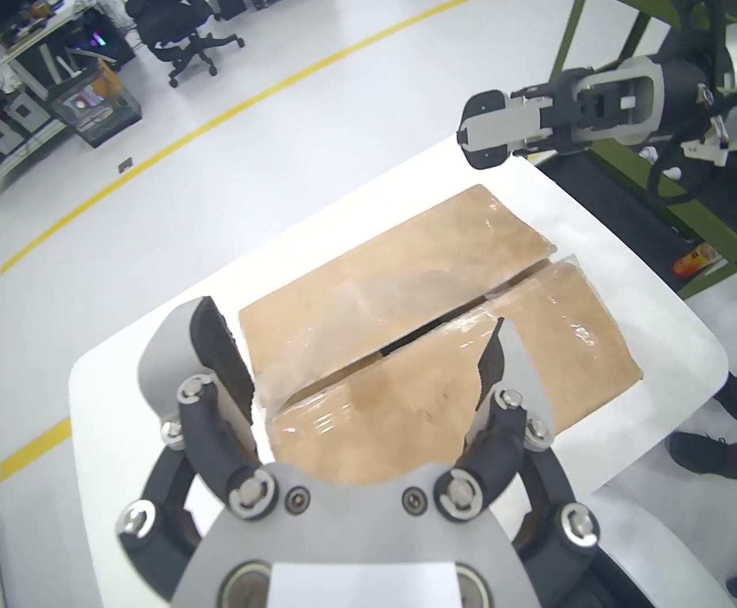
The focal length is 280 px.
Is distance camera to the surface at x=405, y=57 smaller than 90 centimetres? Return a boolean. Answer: false
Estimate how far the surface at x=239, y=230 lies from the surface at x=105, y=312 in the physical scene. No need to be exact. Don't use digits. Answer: eighty-two centimetres
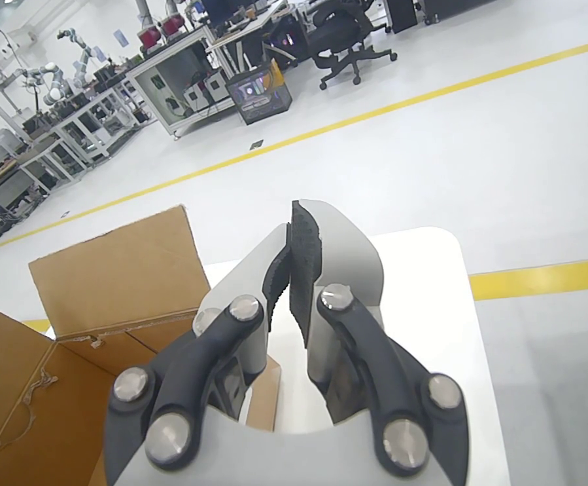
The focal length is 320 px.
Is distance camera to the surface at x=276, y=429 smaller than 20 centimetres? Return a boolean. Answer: false
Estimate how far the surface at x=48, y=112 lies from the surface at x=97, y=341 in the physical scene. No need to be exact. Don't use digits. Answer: five hundred forty-five centimetres
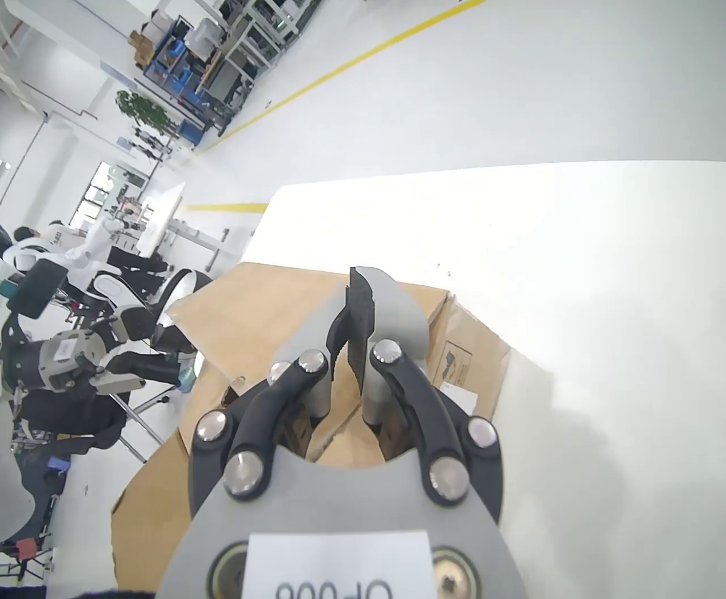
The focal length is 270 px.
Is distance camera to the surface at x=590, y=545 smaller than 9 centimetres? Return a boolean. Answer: false
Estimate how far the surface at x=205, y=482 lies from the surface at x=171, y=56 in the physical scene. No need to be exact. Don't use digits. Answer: six hundred twenty-four centimetres
